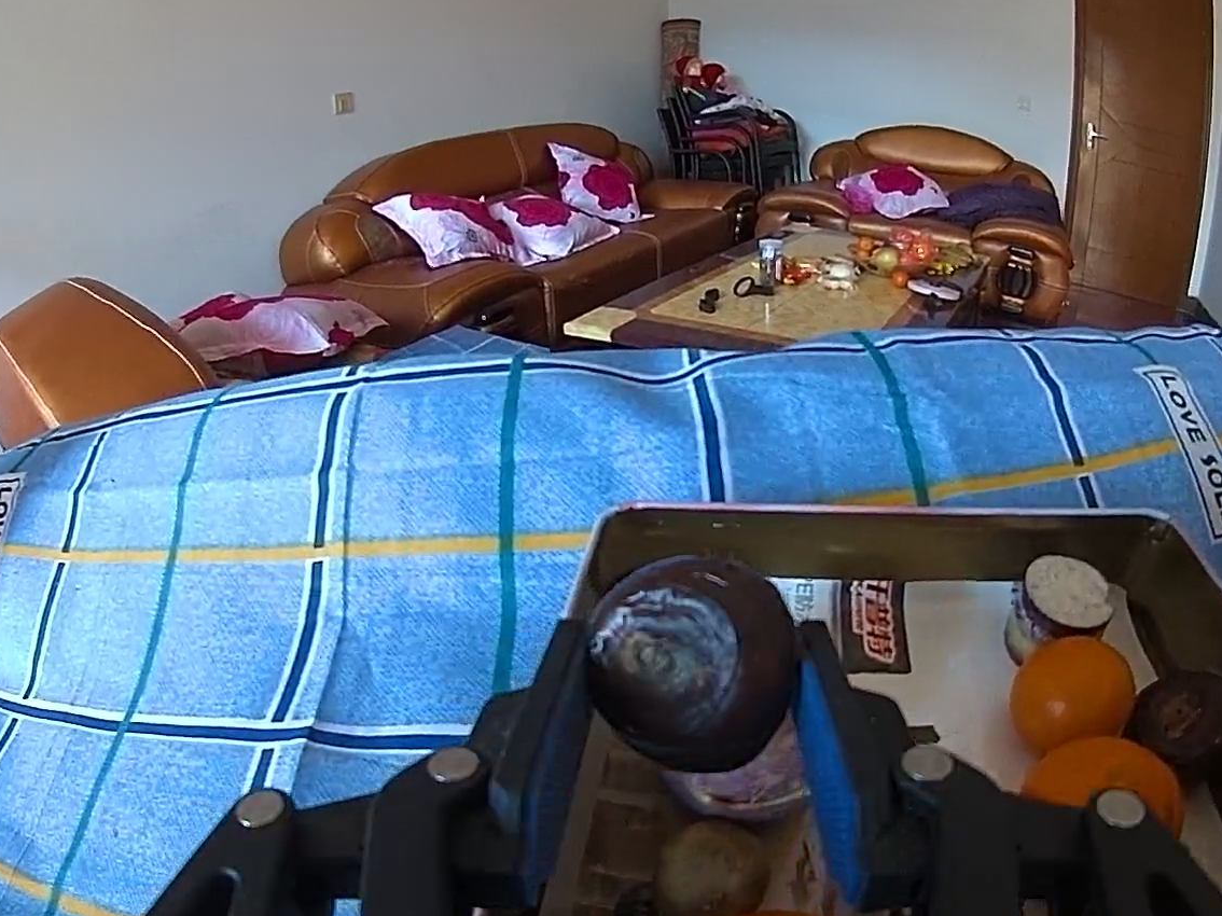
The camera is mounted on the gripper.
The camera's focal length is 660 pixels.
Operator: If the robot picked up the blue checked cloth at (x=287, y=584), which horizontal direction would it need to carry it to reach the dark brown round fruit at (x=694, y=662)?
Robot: right
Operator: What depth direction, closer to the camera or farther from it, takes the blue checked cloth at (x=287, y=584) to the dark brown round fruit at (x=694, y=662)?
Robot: closer
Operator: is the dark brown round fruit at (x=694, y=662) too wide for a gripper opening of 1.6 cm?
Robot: yep
